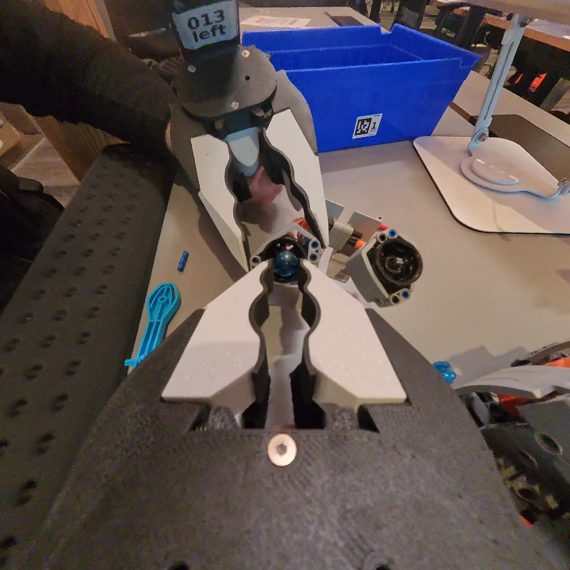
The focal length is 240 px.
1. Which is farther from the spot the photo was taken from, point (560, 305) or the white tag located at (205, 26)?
I'd go with point (560, 305).
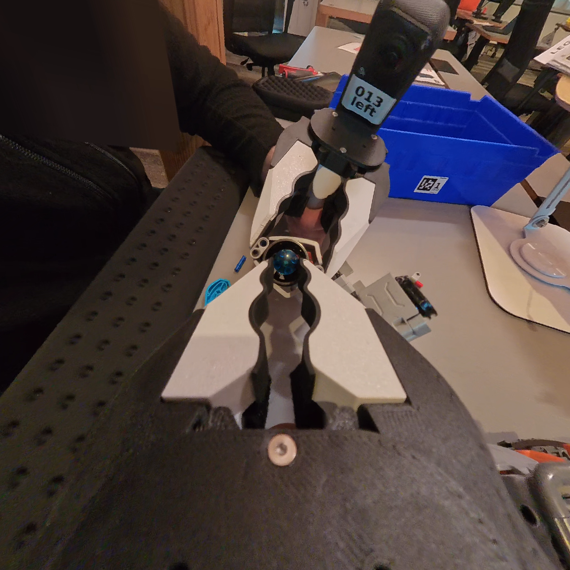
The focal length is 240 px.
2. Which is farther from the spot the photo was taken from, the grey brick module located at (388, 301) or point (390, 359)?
I'd go with the grey brick module located at (388, 301).
